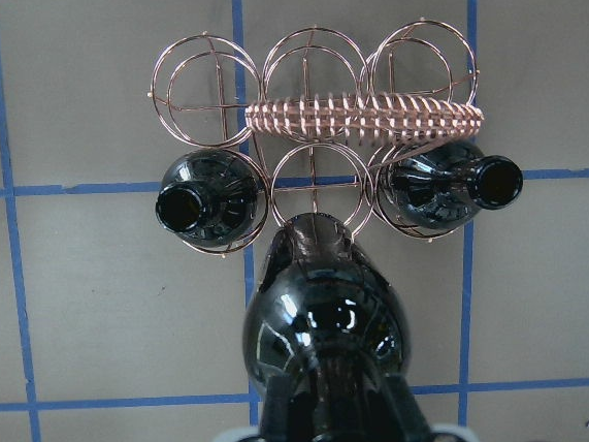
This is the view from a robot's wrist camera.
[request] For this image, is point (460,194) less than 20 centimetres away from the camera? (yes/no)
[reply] no
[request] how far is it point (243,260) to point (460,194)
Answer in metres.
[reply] I get 0.28 metres.
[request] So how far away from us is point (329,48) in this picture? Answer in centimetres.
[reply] I'd estimate 49 centimetres.
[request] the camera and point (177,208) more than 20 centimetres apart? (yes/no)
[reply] yes
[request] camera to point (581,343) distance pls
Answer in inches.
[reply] Roughly 21 inches from the viewpoint.
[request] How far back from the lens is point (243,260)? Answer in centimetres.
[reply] Looks like 51 centimetres.
